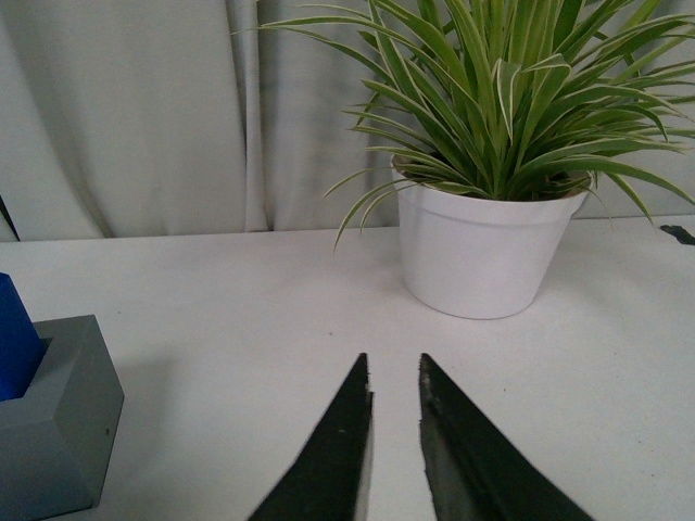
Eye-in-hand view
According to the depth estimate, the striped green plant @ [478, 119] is 0.349 meters from the camera.
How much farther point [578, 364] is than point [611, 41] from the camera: 0.068 meters.
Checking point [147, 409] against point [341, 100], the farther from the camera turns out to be point [341, 100].
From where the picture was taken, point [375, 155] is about 0.536 meters away.
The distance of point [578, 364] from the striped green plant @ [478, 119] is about 0.220 meters.
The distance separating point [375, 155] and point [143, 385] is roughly 0.360 meters.
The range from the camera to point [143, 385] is 0.344 meters.
